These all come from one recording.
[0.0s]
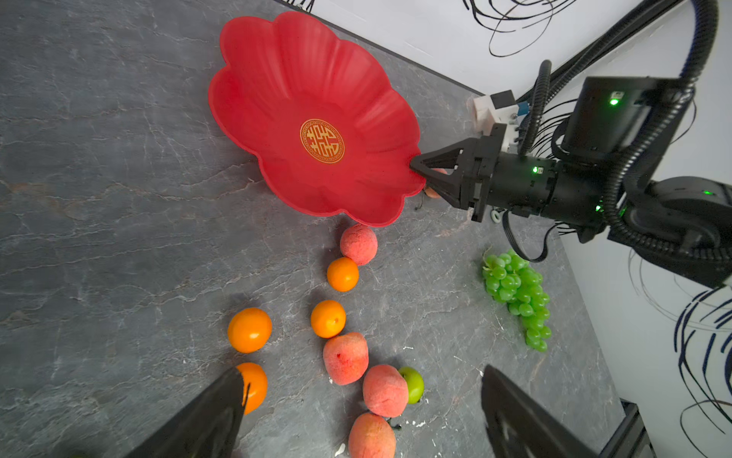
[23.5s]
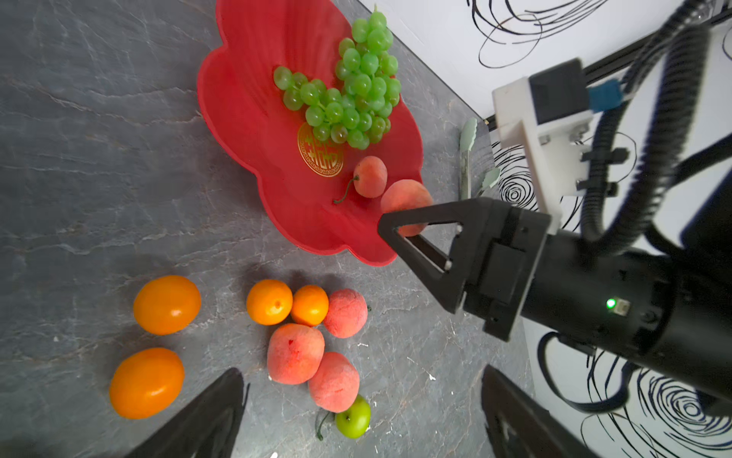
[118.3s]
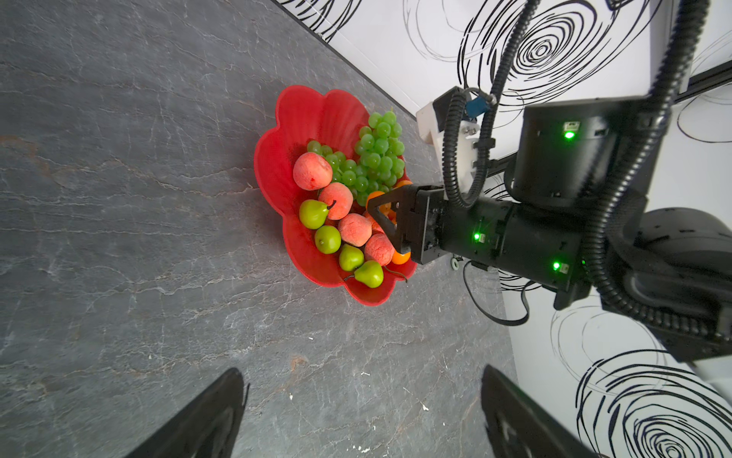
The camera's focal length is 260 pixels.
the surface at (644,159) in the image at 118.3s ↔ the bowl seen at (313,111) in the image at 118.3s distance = 29 centimetres
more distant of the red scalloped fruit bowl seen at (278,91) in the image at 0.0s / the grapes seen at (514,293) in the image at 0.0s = the grapes
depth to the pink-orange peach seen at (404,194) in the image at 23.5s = 20 centimetres
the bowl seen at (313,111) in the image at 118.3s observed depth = 31 centimetres
